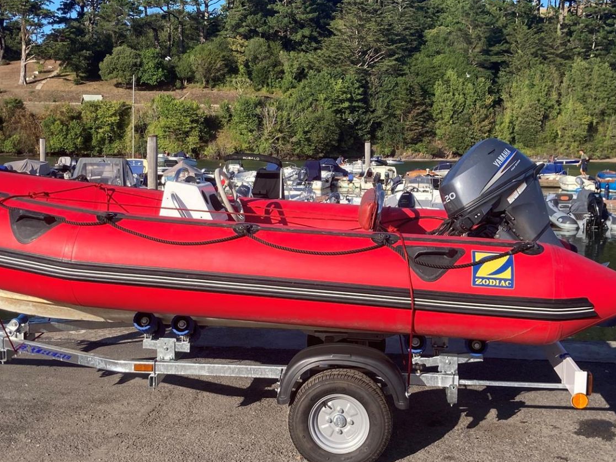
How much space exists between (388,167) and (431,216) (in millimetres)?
30479

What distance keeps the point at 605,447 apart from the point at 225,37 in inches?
2973

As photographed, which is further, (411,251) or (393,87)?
(393,87)

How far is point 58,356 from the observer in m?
4.88

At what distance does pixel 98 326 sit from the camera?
7.10 m

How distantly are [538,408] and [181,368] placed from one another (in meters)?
2.53

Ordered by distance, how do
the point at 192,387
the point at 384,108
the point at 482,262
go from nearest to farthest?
the point at 482,262
the point at 192,387
the point at 384,108

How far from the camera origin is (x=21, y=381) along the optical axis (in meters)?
5.81

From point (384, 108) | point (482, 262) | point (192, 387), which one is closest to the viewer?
point (482, 262)

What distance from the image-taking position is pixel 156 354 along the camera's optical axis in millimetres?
5449

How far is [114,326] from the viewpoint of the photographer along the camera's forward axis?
22.3ft

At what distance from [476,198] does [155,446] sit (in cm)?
272

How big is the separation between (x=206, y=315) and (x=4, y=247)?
1.41m

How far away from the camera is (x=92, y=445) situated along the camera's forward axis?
4.76m

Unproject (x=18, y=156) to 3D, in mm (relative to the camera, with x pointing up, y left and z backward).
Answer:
(5807, 22677, -61356)

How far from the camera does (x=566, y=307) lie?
4657mm

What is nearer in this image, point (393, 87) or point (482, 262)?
point (482, 262)

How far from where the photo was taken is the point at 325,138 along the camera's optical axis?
215ft

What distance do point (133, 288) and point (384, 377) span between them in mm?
1657

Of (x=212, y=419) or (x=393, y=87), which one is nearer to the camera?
(x=212, y=419)

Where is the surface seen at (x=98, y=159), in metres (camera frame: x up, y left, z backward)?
(2.19, 6.37, -23.93)

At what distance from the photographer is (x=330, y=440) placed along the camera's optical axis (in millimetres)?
4563

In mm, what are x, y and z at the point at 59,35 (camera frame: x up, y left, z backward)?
(18777, 23848, -75499)
